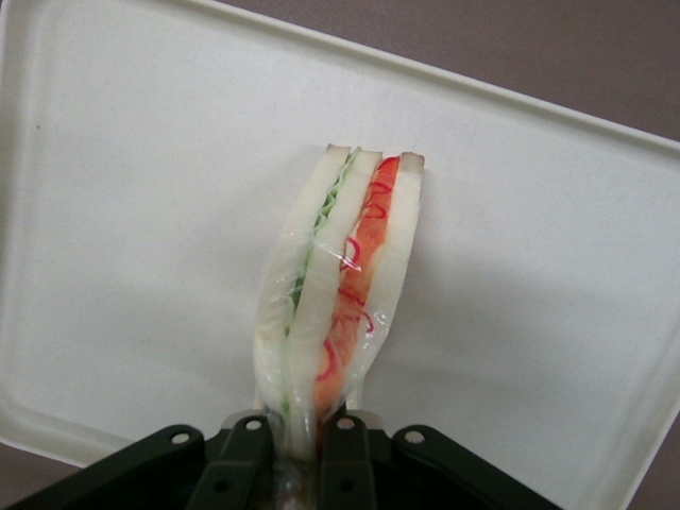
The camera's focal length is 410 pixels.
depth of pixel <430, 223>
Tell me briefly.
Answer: 21.1 cm from the camera.
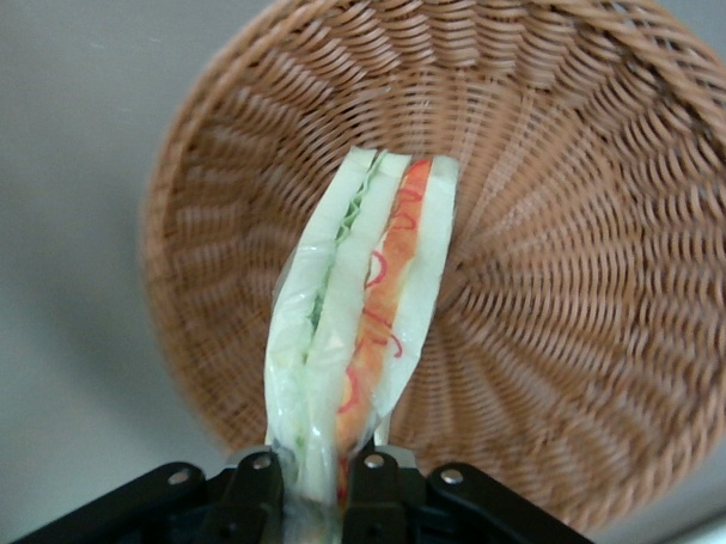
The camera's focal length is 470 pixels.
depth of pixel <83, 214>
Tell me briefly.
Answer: 29.8 cm from the camera.
